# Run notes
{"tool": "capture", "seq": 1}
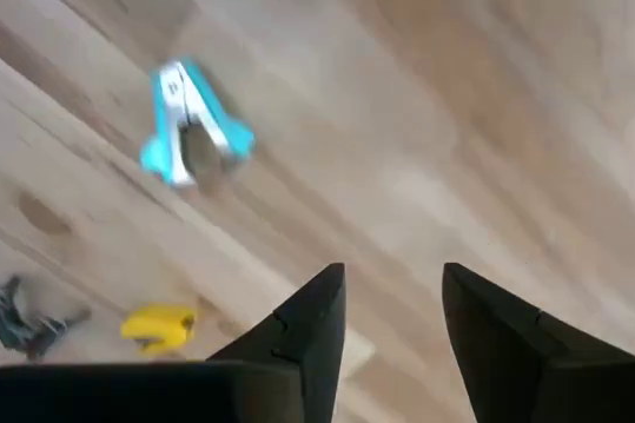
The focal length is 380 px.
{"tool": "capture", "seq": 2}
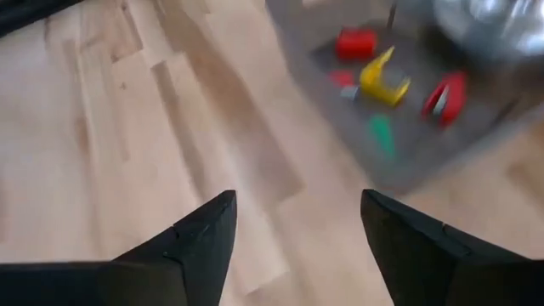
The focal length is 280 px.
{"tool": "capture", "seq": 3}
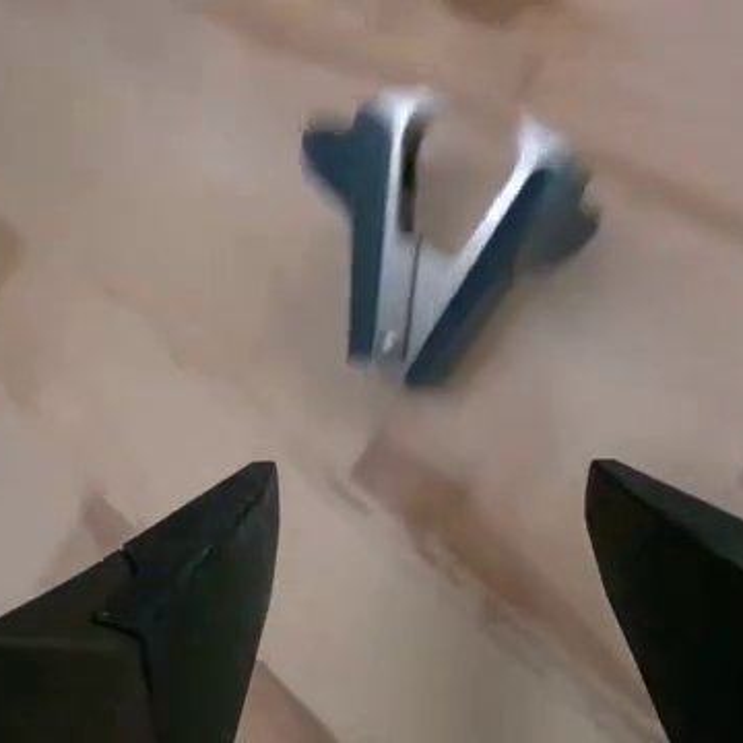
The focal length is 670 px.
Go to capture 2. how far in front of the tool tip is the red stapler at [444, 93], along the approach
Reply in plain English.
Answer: Close to 13.6 centimetres.
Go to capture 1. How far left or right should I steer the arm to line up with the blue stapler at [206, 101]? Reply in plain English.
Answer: It's 8.5 centimetres left.
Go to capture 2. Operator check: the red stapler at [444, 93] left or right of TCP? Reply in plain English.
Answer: Right, no doubt.
